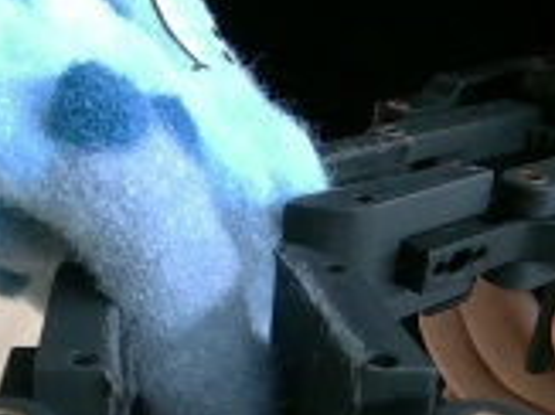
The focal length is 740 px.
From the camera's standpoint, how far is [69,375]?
7.3cm

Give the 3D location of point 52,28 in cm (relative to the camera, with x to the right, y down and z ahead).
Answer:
(-3.3, -2.6, 10.6)

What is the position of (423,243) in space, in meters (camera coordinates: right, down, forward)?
(0.024, 0.006, 0.132)

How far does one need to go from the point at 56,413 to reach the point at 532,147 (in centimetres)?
14.6

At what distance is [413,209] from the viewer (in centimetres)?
13.2

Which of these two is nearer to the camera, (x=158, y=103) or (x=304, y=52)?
(x=158, y=103)

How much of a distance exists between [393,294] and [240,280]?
0.04 meters

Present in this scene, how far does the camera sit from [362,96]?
1.989 feet

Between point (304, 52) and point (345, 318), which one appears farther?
point (304, 52)

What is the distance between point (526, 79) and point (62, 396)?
6.33 inches

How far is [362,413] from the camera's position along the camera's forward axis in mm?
74

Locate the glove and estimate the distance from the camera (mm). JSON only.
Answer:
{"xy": [127, 195], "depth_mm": 94}

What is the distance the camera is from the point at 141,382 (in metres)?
0.09

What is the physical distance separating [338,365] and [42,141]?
46 mm

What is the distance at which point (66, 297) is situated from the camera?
0.09 m

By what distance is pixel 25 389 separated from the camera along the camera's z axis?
0.264ft

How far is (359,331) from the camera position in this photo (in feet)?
0.27

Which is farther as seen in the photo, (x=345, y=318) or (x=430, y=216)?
(x=430, y=216)
